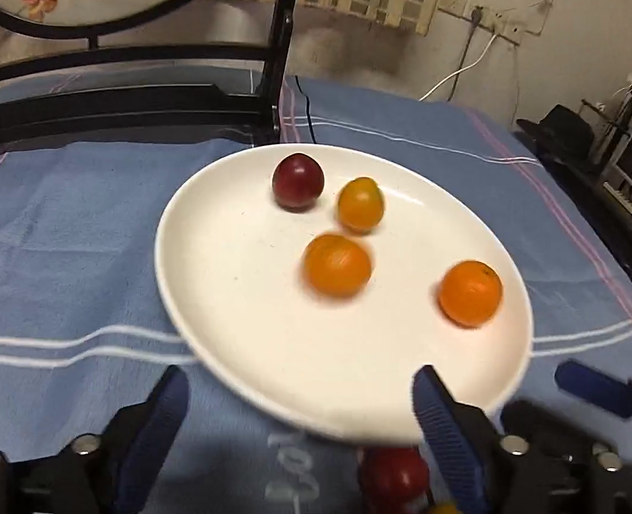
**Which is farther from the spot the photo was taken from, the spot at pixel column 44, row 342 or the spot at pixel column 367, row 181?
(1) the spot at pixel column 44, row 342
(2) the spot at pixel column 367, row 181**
2

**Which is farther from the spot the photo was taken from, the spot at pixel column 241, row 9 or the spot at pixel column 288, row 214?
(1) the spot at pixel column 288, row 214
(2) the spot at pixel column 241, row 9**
2

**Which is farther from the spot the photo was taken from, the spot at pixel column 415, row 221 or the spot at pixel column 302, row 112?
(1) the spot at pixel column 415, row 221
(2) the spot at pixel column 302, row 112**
2

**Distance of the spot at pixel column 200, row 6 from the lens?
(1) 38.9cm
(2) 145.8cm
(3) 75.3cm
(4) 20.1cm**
3

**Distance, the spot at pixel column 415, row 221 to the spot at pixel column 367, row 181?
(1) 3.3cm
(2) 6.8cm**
2

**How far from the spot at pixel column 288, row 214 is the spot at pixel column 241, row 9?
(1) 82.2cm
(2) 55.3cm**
1

